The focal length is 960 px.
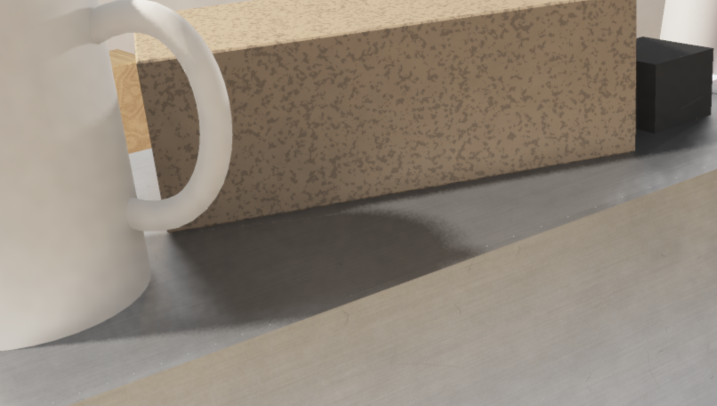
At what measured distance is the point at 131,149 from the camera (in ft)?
6.571

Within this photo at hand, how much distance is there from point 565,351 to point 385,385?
0.079 metres

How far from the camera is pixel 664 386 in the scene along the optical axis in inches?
15.42

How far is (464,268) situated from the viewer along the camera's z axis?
0.318 meters

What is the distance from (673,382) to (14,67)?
0.920 ft

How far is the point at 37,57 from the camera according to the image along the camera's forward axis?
269 mm

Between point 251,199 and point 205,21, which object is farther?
point 205,21

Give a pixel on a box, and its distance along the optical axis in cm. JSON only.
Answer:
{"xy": [394, 93], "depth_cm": 36.5}

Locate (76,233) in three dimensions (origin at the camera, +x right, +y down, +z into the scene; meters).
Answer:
(-0.084, 0.009, 0.288)

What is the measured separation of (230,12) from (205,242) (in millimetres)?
115

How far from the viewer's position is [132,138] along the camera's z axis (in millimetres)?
1999

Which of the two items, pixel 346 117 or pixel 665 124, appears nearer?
pixel 346 117

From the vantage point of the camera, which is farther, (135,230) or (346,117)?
(346,117)

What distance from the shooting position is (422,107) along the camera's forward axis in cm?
36.9

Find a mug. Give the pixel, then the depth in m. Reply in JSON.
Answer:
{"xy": [78, 161], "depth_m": 0.285}

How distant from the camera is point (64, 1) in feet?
0.898

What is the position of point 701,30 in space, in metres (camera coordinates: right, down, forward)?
(0.334, -0.168, 0.940)

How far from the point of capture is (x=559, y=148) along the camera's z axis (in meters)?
0.389

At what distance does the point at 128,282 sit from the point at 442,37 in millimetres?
147
